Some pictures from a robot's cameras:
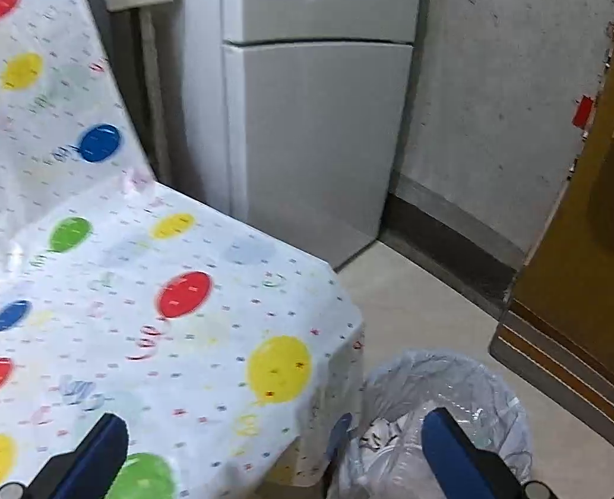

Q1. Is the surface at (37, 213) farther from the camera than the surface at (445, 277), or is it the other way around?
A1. the surface at (445, 277)

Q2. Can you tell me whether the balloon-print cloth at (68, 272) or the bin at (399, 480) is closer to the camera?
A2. the balloon-print cloth

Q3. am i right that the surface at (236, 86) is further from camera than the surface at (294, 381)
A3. yes

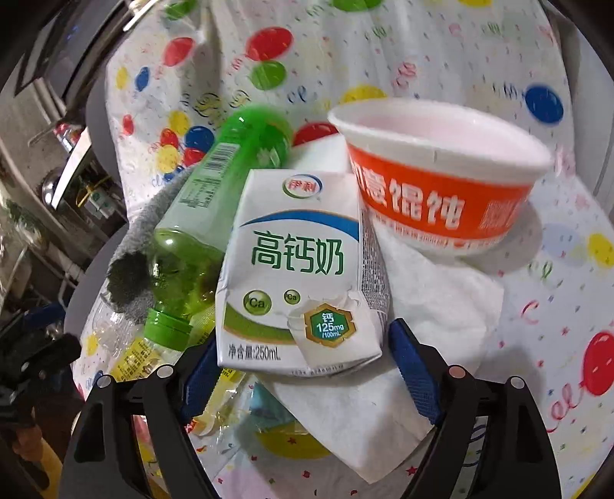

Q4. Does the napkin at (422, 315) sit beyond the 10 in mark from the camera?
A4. no

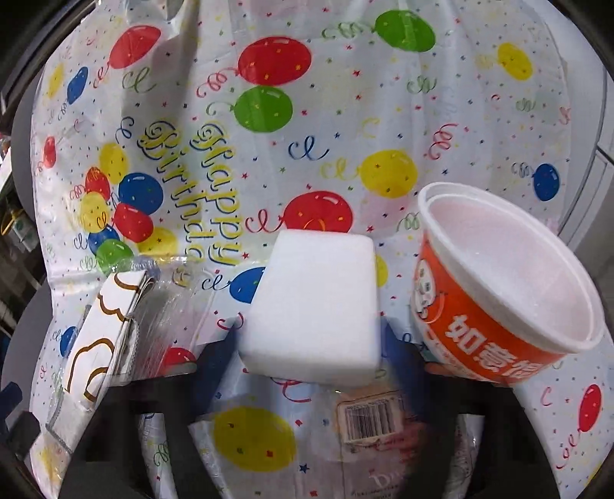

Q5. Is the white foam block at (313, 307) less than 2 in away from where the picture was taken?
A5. no

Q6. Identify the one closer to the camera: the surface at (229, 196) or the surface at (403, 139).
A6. the surface at (403, 139)

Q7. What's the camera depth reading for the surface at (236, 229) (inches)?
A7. 7.5 in

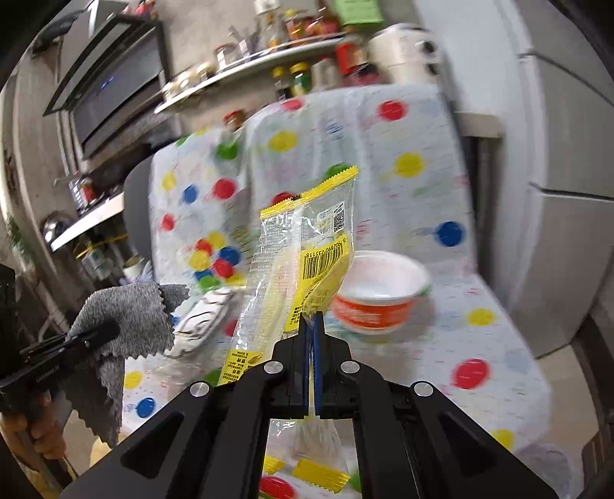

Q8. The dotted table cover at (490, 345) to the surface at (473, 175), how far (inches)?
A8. 15.5 in

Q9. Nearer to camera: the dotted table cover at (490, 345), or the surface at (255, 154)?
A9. the dotted table cover at (490, 345)

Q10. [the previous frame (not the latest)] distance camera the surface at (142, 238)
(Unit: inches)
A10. 7.3 in

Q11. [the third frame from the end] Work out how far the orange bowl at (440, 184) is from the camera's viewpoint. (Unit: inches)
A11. 3.3 in

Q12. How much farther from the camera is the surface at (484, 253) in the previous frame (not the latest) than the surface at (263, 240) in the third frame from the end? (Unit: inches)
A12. 1.7 in

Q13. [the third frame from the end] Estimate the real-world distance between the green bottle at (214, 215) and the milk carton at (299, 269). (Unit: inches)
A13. 2.6 in

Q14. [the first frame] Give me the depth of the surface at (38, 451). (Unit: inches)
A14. 6.4 in

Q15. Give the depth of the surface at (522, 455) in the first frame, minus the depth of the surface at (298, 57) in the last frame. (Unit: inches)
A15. -8.3 in

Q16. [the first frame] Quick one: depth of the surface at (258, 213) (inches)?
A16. 25.2 in

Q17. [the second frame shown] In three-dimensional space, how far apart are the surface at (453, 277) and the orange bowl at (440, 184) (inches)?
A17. 2.3 in

